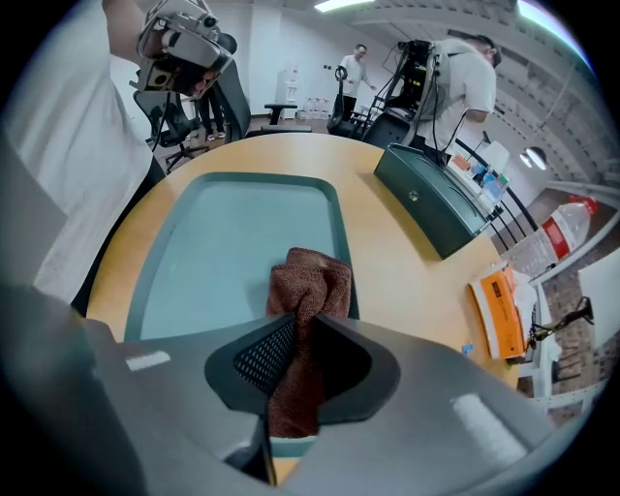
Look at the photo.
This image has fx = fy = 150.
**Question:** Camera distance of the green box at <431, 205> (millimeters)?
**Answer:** 217

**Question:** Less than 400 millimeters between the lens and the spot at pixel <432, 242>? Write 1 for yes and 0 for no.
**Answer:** 1

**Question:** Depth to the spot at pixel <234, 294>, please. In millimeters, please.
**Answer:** 143

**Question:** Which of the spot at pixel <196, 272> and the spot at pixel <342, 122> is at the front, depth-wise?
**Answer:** spot at pixel <196, 272>

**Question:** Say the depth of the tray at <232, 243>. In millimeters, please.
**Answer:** 174

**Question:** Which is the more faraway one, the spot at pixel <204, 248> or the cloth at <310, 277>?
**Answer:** spot at pixel <204, 248>

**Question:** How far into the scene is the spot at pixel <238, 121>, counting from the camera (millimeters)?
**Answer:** 550

